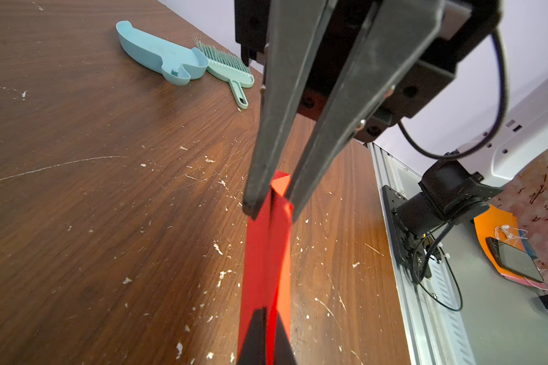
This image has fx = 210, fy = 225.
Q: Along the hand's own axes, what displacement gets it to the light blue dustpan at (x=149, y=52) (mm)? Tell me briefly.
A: Go 168 mm left, 119 mm up and 307 mm forward.
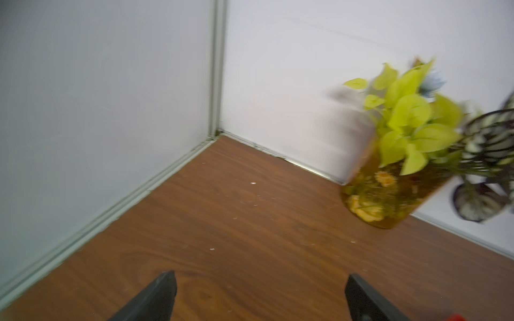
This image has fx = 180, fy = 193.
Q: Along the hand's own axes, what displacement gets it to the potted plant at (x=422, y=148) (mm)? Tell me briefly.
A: Go 224 mm right, 7 mm up and 172 mm forward.
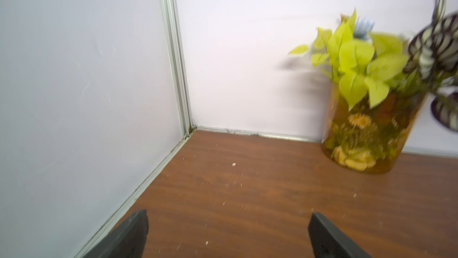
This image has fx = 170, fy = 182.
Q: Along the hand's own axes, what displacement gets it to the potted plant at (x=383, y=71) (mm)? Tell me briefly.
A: Go 244 mm right, 26 mm up and 205 mm forward.
